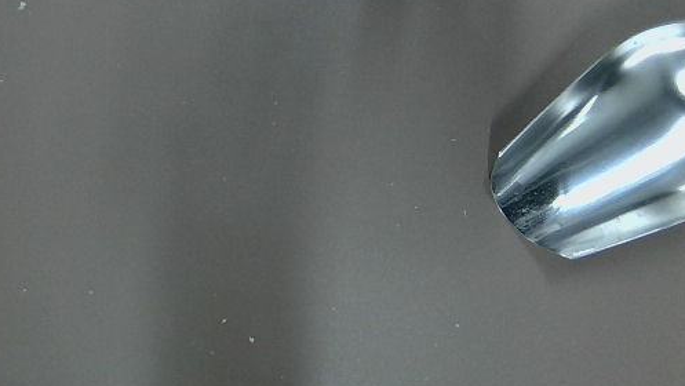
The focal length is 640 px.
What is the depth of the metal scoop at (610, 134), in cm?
34.5
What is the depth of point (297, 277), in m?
0.372
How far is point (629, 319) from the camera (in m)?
0.354
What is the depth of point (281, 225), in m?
0.375
